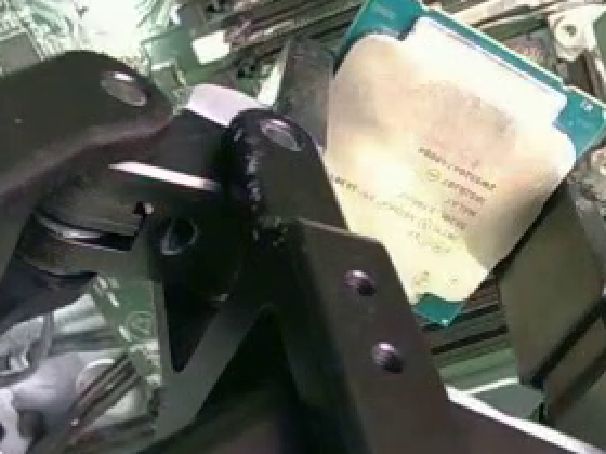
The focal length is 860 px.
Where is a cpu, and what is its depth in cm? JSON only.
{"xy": [453, 176], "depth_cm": 14.4}
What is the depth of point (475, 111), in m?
0.139
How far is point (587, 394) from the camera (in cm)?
11.6
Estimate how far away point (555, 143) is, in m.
0.142
